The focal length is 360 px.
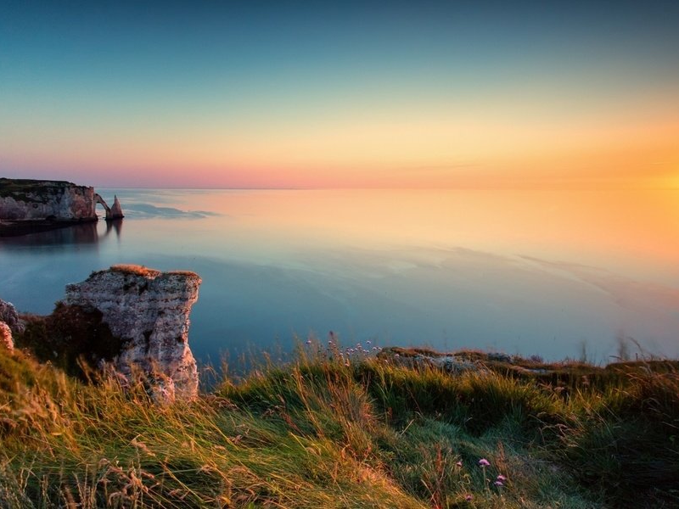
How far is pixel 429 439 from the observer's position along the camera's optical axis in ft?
14.4

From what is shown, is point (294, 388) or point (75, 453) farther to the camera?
point (294, 388)

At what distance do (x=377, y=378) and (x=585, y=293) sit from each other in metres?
59.9

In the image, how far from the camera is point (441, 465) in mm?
3676

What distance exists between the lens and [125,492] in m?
2.14

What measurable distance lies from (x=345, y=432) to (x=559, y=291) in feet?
205

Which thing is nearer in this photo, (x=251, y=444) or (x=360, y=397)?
(x=251, y=444)

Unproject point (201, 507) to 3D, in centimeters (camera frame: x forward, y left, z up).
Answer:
(234, 87, -161)

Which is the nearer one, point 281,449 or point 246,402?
point 281,449

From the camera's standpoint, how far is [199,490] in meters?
2.54

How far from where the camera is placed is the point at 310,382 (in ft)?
18.5

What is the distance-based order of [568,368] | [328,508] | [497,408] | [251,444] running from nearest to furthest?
1. [328,508]
2. [251,444]
3. [497,408]
4. [568,368]

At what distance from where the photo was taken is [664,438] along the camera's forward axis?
13.1 feet

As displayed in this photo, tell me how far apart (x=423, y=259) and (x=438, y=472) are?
76.7 meters

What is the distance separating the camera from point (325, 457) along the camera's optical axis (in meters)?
3.24

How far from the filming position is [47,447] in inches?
119

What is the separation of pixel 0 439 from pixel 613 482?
609 cm

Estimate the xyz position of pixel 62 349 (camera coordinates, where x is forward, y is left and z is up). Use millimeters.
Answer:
(15946, 11840, -4072)

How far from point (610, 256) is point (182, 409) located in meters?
89.1

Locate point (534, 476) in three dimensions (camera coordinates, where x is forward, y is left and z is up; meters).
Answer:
(3.62, -1.99, -2.26)

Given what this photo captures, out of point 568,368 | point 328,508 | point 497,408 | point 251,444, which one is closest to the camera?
point 328,508

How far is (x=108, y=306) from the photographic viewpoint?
1834 centimetres

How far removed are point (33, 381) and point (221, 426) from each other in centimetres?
548
